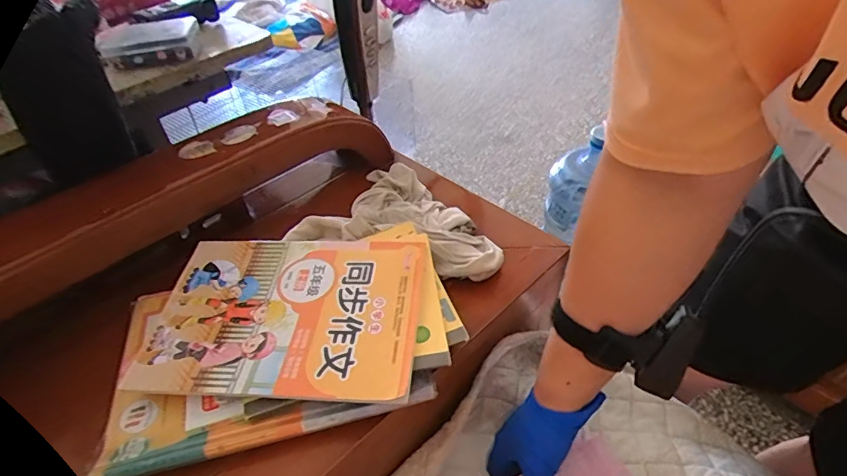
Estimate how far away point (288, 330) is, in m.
0.42
